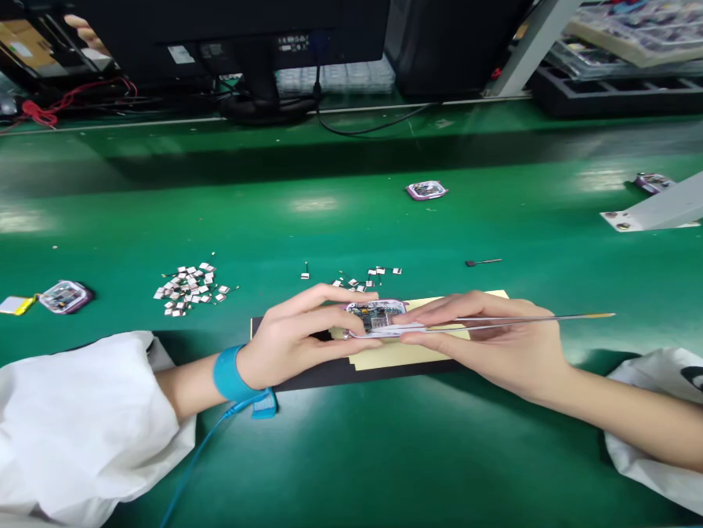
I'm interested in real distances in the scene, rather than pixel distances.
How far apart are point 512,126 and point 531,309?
581 mm

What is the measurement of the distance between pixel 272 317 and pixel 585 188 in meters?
0.506

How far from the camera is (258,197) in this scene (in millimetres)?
358

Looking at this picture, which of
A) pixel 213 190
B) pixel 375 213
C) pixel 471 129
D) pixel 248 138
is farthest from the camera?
pixel 471 129

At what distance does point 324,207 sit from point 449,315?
0.855 feet

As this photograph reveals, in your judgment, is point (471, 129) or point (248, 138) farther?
point (471, 129)

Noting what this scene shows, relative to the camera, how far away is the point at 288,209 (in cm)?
33.8

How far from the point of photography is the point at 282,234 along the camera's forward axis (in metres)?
0.303

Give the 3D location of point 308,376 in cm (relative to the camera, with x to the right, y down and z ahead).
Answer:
(-3.9, 13.0, 21.1)

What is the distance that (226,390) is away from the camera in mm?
170

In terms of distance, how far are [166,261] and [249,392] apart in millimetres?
216

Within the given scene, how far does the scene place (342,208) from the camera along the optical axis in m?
0.343

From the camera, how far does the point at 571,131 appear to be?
0.490 metres

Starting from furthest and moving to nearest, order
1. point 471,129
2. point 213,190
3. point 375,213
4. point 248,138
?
1. point 471,129
2. point 248,138
3. point 213,190
4. point 375,213

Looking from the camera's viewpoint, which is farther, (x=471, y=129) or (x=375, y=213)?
(x=471, y=129)

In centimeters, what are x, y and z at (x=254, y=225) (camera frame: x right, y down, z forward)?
(-13.0, -6.9, 31.2)

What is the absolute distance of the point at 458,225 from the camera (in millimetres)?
325

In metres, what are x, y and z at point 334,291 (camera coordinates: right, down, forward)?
(-0.013, 0.026, 0.177)

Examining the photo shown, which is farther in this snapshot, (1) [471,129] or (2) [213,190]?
(1) [471,129]

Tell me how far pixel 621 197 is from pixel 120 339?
0.612m

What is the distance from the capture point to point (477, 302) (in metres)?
0.152

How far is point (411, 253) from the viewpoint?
293 mm

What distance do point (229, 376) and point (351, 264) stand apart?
0.178 metres
